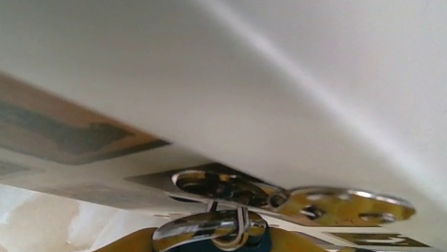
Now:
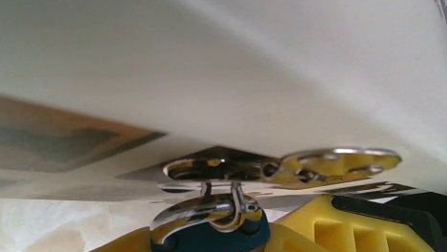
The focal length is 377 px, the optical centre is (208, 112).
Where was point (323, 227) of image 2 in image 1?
hidden
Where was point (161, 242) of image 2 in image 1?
on the gripper
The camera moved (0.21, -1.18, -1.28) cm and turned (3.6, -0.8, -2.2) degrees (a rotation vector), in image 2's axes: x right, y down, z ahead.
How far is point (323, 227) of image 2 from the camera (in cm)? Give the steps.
In image 1: hidden, so can't triangulate
Estimated depth ≈ 12.1 cm
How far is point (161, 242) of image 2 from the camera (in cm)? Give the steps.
In image 1: it moves with the camera, so can't triangulate
Estimated depth ≈ 8.0 cm
